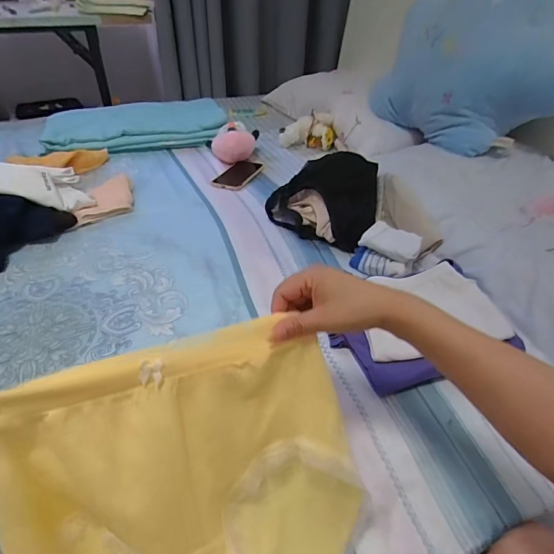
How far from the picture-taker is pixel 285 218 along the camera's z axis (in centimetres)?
79.3

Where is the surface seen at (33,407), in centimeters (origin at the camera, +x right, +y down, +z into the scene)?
(-17.8, 9.5, 28.6)

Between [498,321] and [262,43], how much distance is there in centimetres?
136.0

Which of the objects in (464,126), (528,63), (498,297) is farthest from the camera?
(464,126)

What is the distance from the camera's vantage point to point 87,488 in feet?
0.987

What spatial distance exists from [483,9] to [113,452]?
959 mm

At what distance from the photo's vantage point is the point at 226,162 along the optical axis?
102.4 cm

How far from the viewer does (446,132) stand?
2.776ft

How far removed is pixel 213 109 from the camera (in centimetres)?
115.0

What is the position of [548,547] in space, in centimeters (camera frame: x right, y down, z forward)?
(26.4, 26.3, 38.0)

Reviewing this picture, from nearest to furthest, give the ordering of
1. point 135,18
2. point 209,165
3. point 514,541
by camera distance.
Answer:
1. point 514,541
2. point 209,165
3. point 135,18

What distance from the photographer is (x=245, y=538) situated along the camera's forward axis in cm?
36.6

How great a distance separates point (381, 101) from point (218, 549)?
3.221 ft

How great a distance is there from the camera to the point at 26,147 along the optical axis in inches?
42.75

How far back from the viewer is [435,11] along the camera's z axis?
0.853 m

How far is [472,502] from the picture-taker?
41.1 centimetres

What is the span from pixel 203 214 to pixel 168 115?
1.600ft

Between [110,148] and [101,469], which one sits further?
[110,148]

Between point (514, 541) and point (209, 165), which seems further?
point (209, 165)

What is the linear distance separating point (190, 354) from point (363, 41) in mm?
1503

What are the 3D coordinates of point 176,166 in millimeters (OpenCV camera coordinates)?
(-250, -277, 977)

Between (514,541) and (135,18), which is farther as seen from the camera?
(135,18)

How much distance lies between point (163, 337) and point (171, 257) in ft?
0.597
